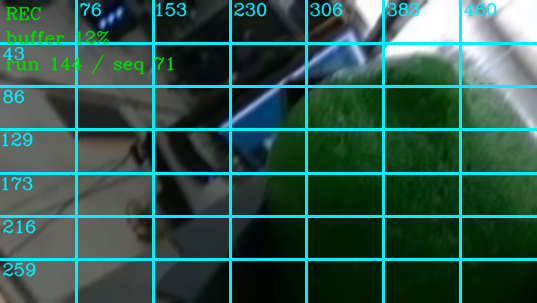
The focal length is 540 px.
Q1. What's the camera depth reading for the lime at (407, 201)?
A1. About 7.9 centimetres.

